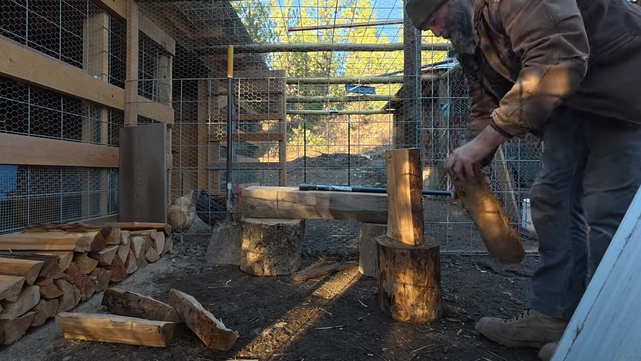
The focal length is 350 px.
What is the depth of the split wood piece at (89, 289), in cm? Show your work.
Opposite edges: (86, 275), (84, 300)
Real span ≈ 15.5 cm
Span in pixels = √((86 - 84)² + (300 - 275)²) = 25 px
Depth = focal length × real span / span in pixels = 350 × 15.5 / 25 = 217.0 cm
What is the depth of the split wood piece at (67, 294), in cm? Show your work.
Opposite edges: (63, 279), (67, 311)
Real span ≈ 18.1 cm
Span in pixels = √((67 - 63)² + (311 - 279)²) = 32 px
Depth = focal length × real span / span in pixels = 350 × 18.1 / 32 = 198.0 cm
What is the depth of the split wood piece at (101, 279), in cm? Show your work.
Opposite edges: (99, 267), (99, 292)
Real span ≈ 16.3 cm
Span in pixels = 292 - 267 = 25 px
Depth = focal length × real span / span in pixels = 350 × 16.3 / 25 = 228.2 cm
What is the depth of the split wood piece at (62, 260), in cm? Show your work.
Opposite edges: (34, 252), (73, 253)
Real span ≈ 22.4 cm
Span in pixels = √((73 - 34)² + (253 - 252)²) = 39 px
Depth = focal length × real span / span in pixels = 350 × 22.4 / 39 = 201.0 cm
